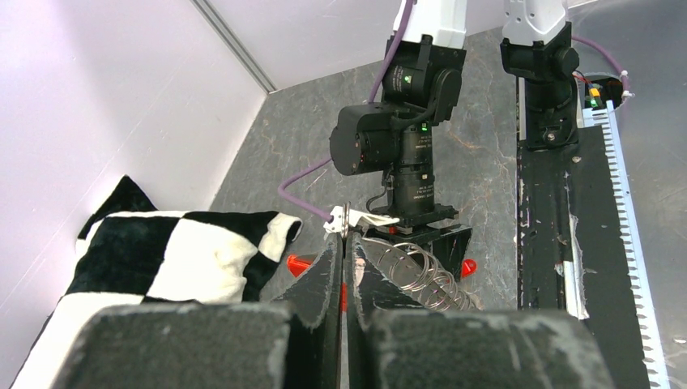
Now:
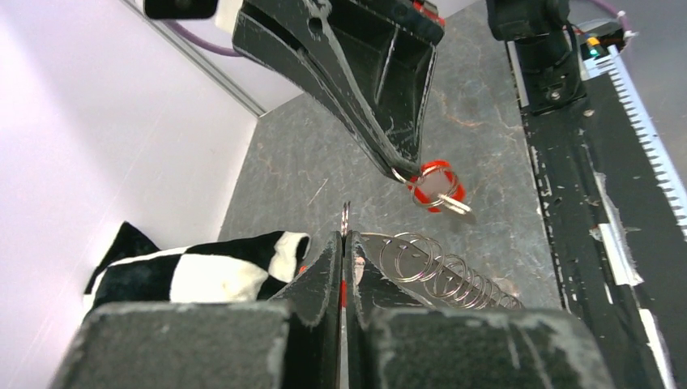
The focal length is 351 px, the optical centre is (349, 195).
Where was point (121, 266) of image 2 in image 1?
[118, 218]
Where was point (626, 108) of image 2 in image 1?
[609, 162]
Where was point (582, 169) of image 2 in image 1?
[560, 209]
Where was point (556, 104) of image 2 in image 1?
[550, 144]
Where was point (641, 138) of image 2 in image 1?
[615, 192]
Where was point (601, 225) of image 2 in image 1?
[565, 262]
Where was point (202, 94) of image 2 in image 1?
[217, 61]
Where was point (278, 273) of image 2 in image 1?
[267, 250]
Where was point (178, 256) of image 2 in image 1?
[176, 219]
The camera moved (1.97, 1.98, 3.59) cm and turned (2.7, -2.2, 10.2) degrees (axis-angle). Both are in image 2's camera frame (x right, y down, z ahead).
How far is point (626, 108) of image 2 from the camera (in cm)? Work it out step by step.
In image 1: (609, 162)
Lens distortion: small
Corrected for the turn = (609, 162) rotated by (-2.7, 2.2, -10.2) degrees = (620, 130)
Parallax in y = 130 - 108 = 22 px
Pixels from centre = 130 - 195 = -65 px
Depth = (focal length × move down - pixels from centre × move ahead) / parallax = (351 × 1.98 - (-65) × 3.59) / 22 = (694.98 - (-233.35)) / 22 = 928.33 / 22 = 42.2 cm
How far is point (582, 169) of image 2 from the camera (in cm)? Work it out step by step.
In image 1: (560, 209)
Lens distortion: small
Corrected for the turn = (560, 209) rotated by (-2.7, 2.2, -10.2) degrees = (579, 186)
Parallax in y = 186 - 169 = 17 px
Pixels from centre = 186 - 195 = -9 px
Depth = (focal length × move down - pixels from centre × move ahead) / parallax = (351 × 1.98 - (-9) × 3.59) / 17 = (694.98 - (-32.31)) / 17 = 727.29 / 17 = 42.8 cm
